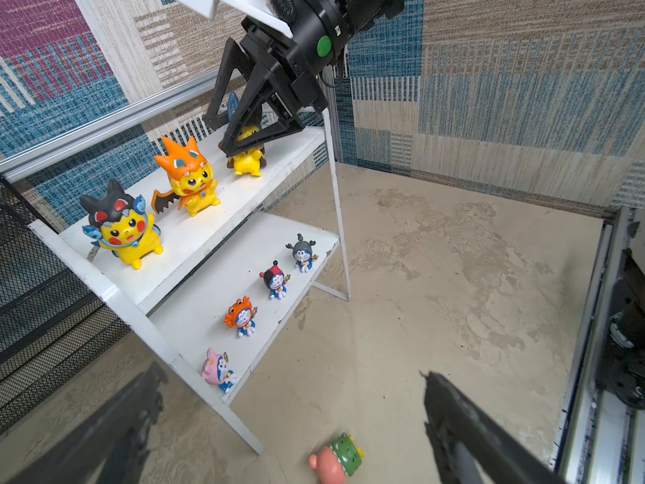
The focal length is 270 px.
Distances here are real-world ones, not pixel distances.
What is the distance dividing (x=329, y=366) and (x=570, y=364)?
351 mm

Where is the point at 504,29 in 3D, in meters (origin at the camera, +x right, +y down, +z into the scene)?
(0.354, -0.390, 0.564)

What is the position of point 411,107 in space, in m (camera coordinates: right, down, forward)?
(0.240, -0.346, 0.768)

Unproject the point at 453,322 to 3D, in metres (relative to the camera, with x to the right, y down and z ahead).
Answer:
(0.226, 0.131, 0.509)

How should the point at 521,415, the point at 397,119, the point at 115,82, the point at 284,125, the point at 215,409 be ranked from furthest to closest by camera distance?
1. the point at 397,119
2. the point at 115,82
3. the point at 521,415
4. the point at 215,409
5. the point at 284,125

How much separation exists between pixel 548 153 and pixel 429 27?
372 millimetres

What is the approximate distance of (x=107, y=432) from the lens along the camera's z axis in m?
0.065

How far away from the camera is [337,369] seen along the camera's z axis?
0.476 metres

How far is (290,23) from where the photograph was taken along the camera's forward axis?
0.219 metres

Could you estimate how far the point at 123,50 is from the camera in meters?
0.452

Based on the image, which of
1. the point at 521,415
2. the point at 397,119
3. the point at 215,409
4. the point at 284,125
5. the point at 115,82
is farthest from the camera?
the point at 397,119

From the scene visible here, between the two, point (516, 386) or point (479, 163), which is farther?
point (479, 163)

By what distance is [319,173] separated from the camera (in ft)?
3.104

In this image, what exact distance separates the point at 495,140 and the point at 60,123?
91.4cm

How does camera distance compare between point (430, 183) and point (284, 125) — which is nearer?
point (284, 125)

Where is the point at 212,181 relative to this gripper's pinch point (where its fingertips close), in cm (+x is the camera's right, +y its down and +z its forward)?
(-9.1, -10.1, 14.5)

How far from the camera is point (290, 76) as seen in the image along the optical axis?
0.742ft

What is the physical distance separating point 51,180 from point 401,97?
0.826 metres

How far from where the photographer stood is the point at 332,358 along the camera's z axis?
0.490m

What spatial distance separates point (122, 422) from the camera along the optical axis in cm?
7.1

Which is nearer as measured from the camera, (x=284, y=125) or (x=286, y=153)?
(x=284, y=125)

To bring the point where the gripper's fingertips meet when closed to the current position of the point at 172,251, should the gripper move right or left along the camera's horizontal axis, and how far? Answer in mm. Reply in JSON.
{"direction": "left", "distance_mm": 119}

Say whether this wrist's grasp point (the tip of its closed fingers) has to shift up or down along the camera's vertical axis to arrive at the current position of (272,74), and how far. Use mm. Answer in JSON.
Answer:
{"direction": "up", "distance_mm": 174}

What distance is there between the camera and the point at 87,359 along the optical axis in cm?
55.1

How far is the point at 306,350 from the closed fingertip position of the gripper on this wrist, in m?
0.435

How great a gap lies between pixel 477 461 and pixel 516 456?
0.042 ft

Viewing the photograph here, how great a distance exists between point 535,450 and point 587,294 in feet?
0.903
